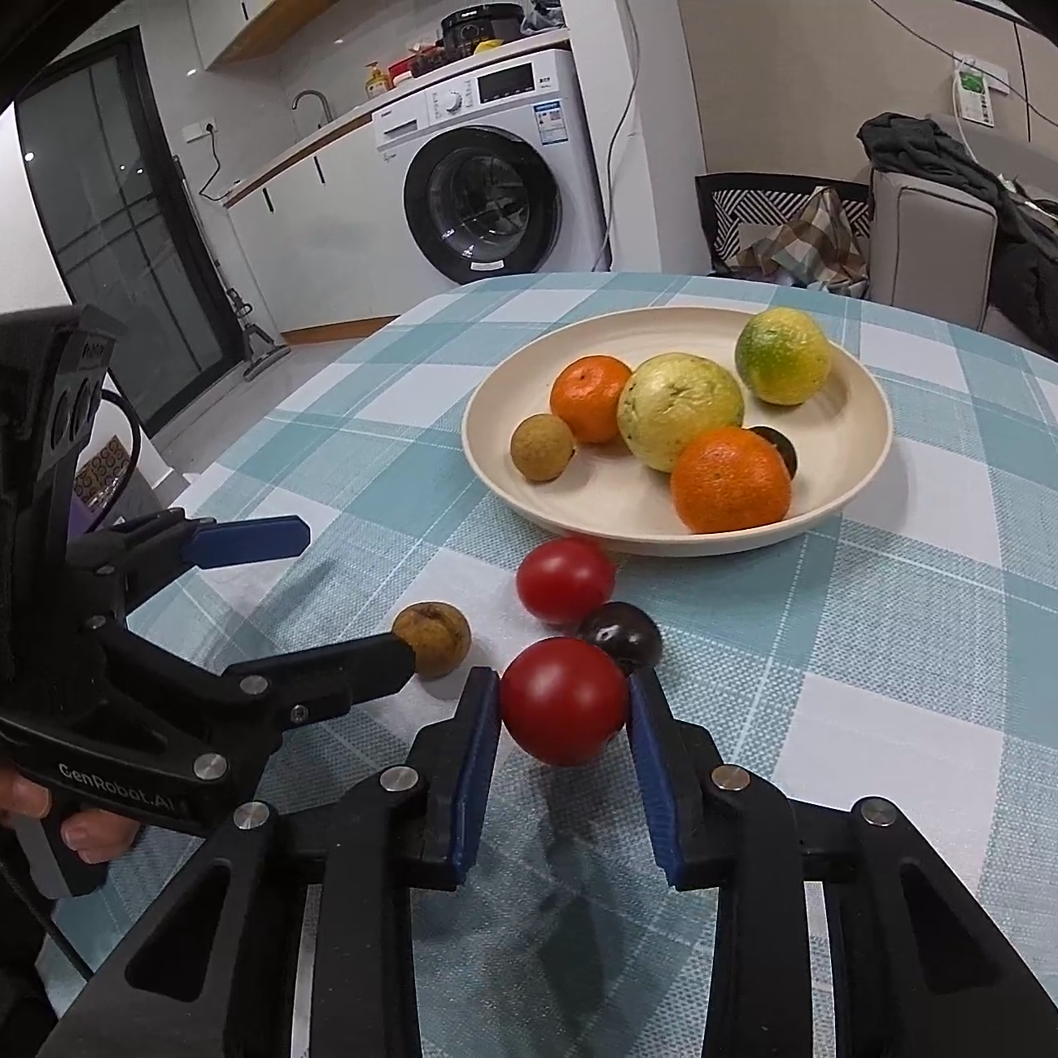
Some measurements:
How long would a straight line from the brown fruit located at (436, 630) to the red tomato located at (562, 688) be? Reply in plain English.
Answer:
The red tomato located at (562, 688) lies at a distance from the brown fruit located at (436, 630) of about 60 mm.
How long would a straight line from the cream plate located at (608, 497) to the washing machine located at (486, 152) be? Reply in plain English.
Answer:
The washing machine located at (486, 152) lies at a distance from the cream plate located at (608, 497) of about 1196 mm.
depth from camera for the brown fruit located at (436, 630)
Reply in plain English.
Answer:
The brown fruit located at (436, 630) is at a depth of 153 mm.
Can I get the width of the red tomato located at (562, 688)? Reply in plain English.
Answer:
The breadth of the red tomato located at (562, 688) is about 29 mm.
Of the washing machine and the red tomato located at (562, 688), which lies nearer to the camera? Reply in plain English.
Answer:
Comparing the washing machine with the red tomato located at (562, 688), the nearer to the camera is the red tomato.
